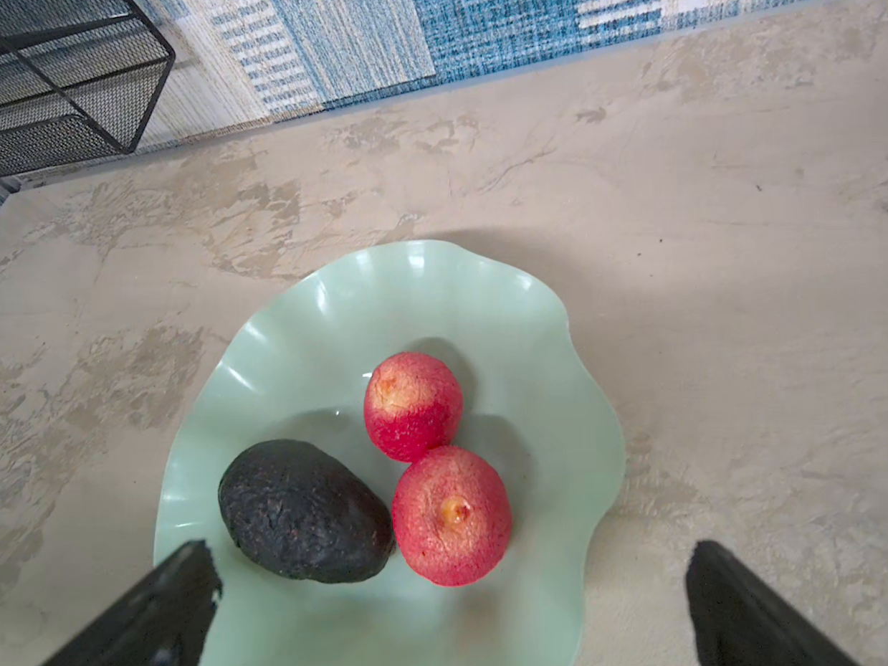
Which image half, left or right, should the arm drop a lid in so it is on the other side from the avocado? right
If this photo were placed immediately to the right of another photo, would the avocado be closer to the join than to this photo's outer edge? yes
